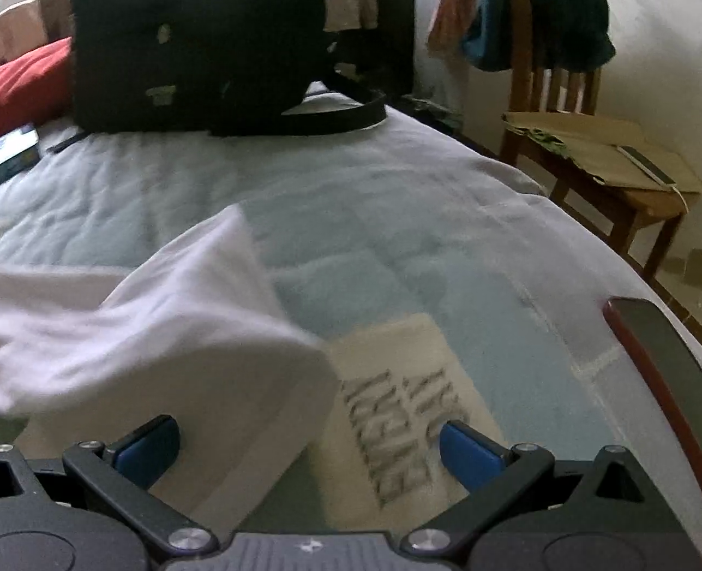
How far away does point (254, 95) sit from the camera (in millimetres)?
398

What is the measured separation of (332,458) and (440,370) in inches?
2.51

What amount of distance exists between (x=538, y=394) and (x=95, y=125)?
54.9 cm

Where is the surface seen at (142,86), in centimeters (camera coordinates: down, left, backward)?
(-23.7, 23.1, -38.4)

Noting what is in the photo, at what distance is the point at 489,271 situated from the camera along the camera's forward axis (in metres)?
0.234

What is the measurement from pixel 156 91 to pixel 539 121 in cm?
75.6

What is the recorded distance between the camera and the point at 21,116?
46.6cm

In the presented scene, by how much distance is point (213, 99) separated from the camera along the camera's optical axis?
384 mm

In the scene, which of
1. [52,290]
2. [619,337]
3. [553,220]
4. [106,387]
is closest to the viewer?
[106,387]

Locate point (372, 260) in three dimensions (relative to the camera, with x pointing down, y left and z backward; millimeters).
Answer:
(-14, -12, -232)

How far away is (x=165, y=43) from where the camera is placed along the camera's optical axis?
35.8cm

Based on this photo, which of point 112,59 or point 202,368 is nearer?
point 202,368

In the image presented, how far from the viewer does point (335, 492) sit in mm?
131

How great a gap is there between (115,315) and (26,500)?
4.92 inches

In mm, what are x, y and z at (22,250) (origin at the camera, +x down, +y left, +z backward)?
(-34, 245, -232)

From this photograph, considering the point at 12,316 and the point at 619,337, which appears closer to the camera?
the point at 12,316

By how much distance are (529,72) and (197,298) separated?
37.04 inches

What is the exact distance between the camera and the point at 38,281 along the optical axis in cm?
17.7

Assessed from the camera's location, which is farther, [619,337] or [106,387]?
[619,337]

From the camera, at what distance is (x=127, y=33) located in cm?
35.6

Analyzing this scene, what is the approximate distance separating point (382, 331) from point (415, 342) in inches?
0.66

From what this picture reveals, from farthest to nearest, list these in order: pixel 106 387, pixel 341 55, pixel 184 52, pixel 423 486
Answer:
pixel 341 55 > pixel 184 52 > pixel 423 486 > pixel 106 387

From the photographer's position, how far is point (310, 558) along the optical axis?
0.049m
